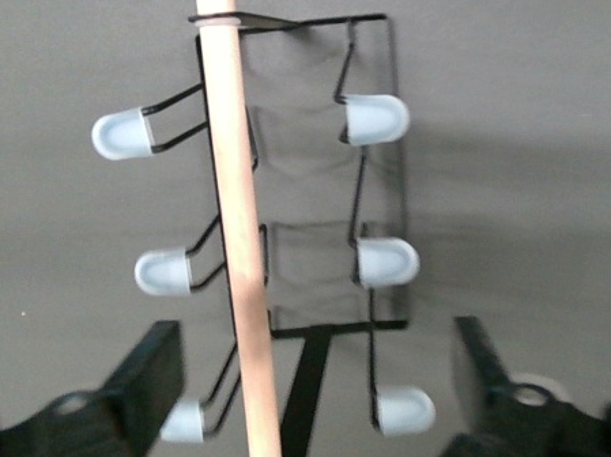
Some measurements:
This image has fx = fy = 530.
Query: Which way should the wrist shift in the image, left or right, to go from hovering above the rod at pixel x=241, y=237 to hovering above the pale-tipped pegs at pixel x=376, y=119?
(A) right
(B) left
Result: (A)
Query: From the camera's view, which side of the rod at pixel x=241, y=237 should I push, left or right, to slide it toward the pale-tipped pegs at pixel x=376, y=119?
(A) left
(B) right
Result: (A)
